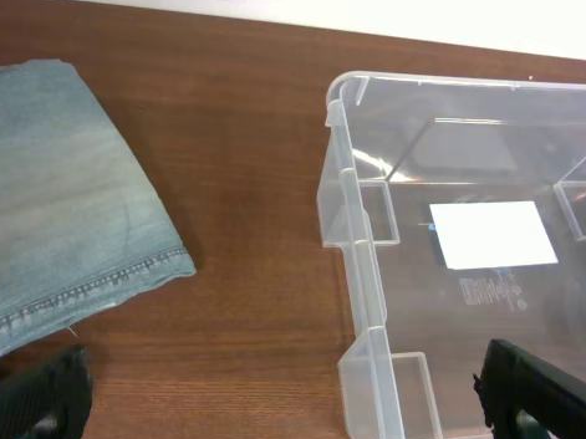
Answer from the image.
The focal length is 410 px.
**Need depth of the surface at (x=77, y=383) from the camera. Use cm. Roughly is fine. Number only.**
9

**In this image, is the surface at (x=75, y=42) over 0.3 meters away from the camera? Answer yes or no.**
Yes.

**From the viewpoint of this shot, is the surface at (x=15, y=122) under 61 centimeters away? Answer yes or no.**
Yes.

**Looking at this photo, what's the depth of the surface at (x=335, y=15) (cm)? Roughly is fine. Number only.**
51

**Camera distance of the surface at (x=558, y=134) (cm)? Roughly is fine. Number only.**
38

